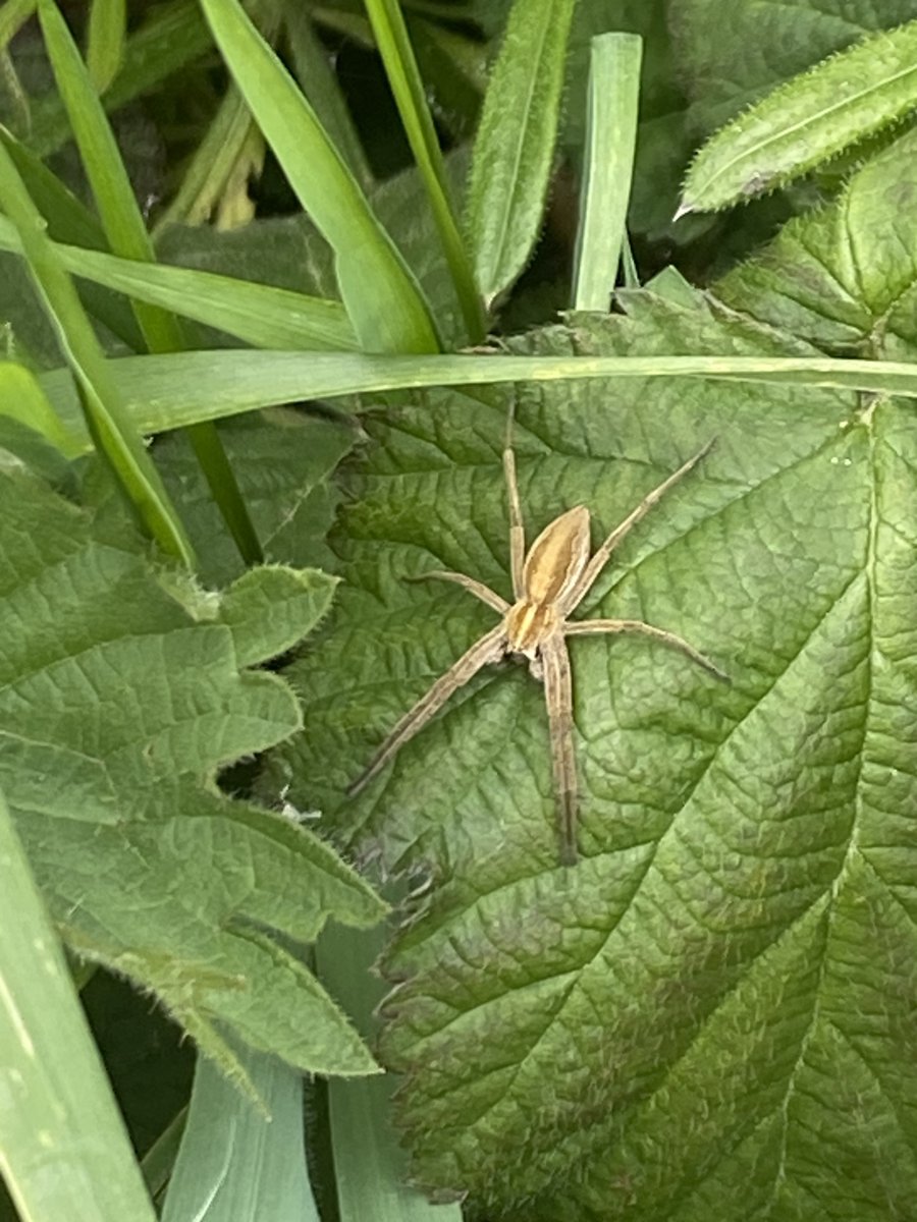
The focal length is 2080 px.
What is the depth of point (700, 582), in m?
0.175
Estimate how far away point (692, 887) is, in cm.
17.3
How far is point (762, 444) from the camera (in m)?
0.174
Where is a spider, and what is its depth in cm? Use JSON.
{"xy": [542, 630], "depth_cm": 17.2}
